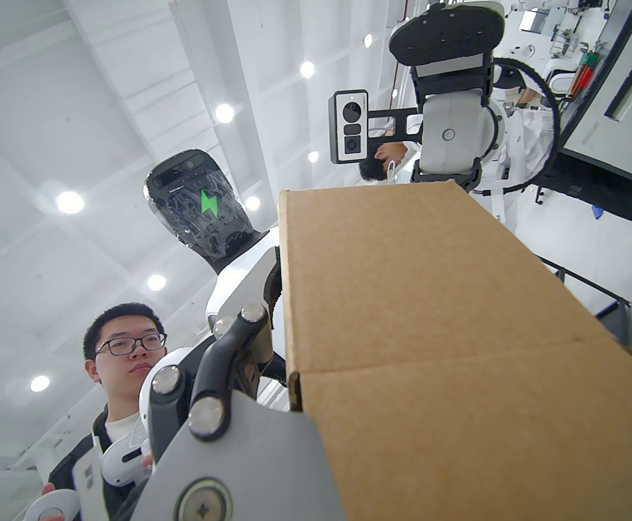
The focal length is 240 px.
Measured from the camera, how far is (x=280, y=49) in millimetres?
3898

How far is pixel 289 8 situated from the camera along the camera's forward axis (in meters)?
3.696

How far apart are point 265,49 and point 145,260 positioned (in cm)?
412.5

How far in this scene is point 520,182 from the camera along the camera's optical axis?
30.3cm

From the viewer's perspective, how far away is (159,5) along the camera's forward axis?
280.5 cm

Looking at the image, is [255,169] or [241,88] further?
[255,169]

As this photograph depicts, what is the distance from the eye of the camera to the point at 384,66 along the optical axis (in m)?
5.930

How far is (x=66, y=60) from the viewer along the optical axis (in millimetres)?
2461

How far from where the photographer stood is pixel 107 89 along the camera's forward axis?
2.878 m

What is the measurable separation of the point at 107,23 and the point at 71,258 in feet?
10.819

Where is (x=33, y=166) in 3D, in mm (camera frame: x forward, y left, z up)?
(2667, 3608, 1189)

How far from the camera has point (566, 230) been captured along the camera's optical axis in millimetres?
2597

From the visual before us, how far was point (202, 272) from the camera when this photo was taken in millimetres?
4864

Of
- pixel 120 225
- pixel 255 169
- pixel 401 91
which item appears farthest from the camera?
pixel 401 91

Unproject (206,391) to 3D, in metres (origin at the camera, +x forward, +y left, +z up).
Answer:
(0.064, 0.030, -0.035)

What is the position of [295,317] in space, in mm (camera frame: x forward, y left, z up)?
(71, 7, -16)

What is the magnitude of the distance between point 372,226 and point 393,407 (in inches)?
2.54

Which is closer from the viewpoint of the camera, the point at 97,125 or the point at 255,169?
the point at 97,125

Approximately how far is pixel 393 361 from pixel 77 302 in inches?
214.46

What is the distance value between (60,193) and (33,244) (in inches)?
32.65

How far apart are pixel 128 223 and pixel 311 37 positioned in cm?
461.6

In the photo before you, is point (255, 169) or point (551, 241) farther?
point (255, 169)

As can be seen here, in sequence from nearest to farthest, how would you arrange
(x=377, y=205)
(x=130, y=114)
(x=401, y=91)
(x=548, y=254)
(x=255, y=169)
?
(x=377, y=205), (x=548, y=254), (x=130, y=114), (x=255, y=169), (x=401, y=91)
